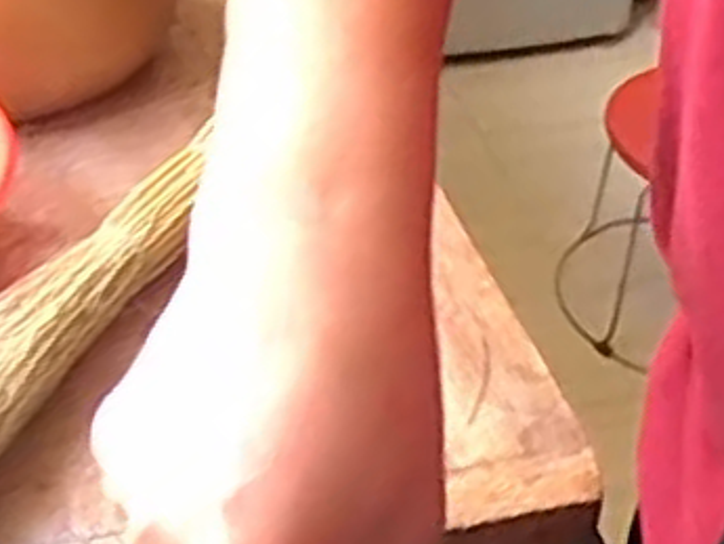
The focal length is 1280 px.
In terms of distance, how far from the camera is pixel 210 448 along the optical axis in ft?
0.878

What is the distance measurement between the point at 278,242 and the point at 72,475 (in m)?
0.253

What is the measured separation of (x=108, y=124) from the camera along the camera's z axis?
0.680 meters

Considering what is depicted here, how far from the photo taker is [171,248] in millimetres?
569

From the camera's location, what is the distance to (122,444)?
28.2 centimetres

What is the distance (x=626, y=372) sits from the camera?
68.71 inches

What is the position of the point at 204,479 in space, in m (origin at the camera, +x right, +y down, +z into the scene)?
(-0.033, 0.044, 0.264)

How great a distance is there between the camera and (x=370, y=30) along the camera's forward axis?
0.926ft

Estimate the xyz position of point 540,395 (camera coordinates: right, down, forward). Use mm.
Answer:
(75, 52, 539)

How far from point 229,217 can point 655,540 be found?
234 mm

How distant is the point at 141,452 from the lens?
0.278 meters

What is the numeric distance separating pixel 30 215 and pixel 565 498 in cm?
29.5

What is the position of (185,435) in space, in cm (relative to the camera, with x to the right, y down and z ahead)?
(-3.8, 3.5, 27.4)

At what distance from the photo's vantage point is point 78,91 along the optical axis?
0.674 metres

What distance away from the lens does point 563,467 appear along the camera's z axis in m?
0.507

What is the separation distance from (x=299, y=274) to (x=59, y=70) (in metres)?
0.430

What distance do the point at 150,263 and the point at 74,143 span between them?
0.137 meters

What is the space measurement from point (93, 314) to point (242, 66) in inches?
9.62
